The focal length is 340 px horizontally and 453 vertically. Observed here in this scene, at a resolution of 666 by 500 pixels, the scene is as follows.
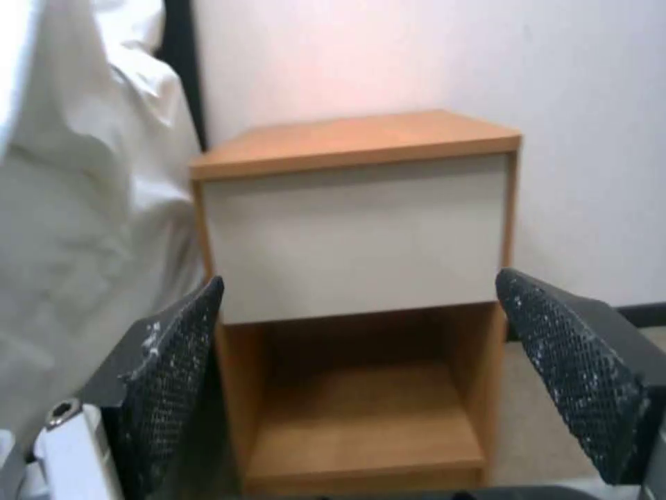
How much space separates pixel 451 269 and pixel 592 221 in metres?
0.58

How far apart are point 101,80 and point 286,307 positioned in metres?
0.28

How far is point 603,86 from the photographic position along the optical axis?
70.8cm

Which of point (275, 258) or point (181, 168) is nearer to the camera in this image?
point (275, 258)

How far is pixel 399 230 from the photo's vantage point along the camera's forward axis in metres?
0.43

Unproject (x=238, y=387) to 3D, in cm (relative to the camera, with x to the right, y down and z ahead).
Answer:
(-14.5, 15.6, 52.4)

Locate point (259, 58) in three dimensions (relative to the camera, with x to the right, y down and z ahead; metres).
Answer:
(-0.144, -0.289, 0.668)

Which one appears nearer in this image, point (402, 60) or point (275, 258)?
point (275, 258)

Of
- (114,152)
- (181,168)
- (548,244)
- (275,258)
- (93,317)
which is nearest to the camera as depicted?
(114,152)

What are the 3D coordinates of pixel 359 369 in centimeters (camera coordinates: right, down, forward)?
(5.6, 18.4, 71.1)

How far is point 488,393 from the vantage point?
51.7 cm

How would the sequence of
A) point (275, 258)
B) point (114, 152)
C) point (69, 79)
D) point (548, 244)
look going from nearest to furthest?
point (69, 79), point (114, 152), point (275, 258), point (548, 244)

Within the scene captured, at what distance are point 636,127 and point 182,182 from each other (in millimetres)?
929

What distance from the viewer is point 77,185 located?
23.0 centimetres

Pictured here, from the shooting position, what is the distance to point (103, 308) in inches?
12.07

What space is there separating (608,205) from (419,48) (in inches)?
20.94

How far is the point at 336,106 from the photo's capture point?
70.0cm

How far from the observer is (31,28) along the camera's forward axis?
177 mm

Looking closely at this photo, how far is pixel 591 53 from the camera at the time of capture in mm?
690

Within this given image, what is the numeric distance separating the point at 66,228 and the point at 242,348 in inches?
13.78

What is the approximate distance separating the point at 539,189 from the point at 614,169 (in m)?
0.17

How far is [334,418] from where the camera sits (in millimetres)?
620
